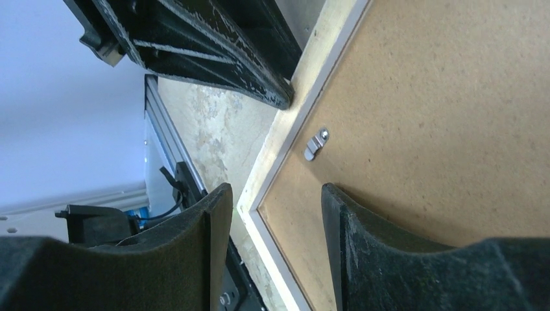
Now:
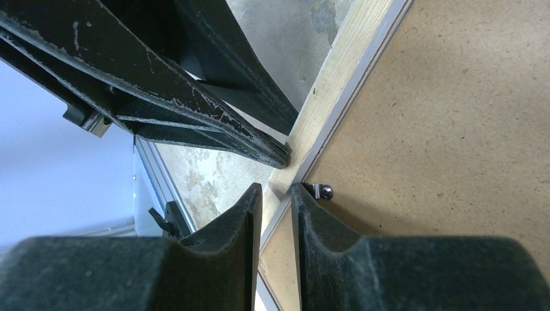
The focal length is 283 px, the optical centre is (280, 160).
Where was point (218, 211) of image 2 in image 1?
[226, 167]
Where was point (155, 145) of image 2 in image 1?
[166, 108]
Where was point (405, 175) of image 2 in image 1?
[391, 110]
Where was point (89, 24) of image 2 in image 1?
moved
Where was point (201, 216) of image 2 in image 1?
[209, 173]
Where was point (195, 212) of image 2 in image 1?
[203, 171]
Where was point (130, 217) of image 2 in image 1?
[141, 181]
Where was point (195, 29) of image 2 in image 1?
moved
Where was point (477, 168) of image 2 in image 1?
[453, 96]
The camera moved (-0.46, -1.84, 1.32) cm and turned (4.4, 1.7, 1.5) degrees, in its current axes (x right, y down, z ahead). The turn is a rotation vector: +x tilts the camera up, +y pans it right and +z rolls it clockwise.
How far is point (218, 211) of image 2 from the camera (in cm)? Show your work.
In image 1: (226, 167)
Lens distortion: small
With the camera's turn undone = (226, 167) rotated by (-4.4, -1.7, -1.5) degrees = (217, 190)
Shift in y = 190 − 211 = -21 px
Pixels from centre = 190 − 160 = 30 px
Depth = (focal length × move down − pixels from centre × move ahead) ÷ shift = (283 × (-1.84) − 30 × 1.32) ÷ (-21) = (-520.72 − 39.6) ÷ (-21) = -560.32 ÷ (-21) = 26.7 cm
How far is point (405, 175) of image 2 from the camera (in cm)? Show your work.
In image 1: (391, 110)
Lens distortion: small
With the camera's turn undone = (391, 110) rotated by (-4.4, -1.7, -1.5) degrees = (379, 130)
Shift in y = 130 − 175 = -45 px
Pixels from centre = 130 − 160 = -30 px
Depth = (focal length × move down − pixels from centre × move ahead) ÷ shift = (283 × (-1.84) − (-30) × 1.32) ÷ (-45) = (-520.72 − (-39.6)) ÷ (-45) = -481.12 ÷ (-45) = 10.7 cm
